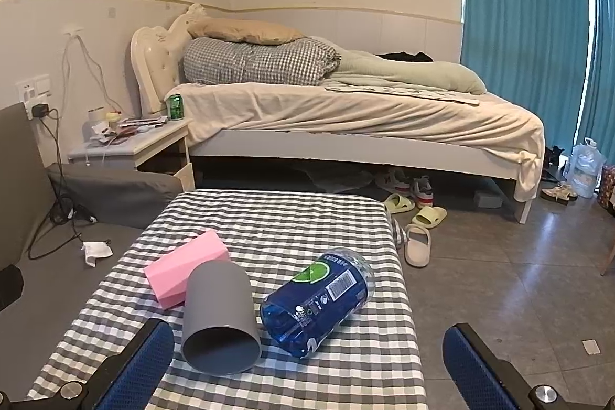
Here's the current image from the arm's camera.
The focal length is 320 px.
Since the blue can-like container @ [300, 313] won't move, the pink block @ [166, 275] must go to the right in the image to meet it.
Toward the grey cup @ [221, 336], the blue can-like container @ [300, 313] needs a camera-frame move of 7.9 centimetres to the left, 3.6 centimetres down and 3.2 centimetres forward.
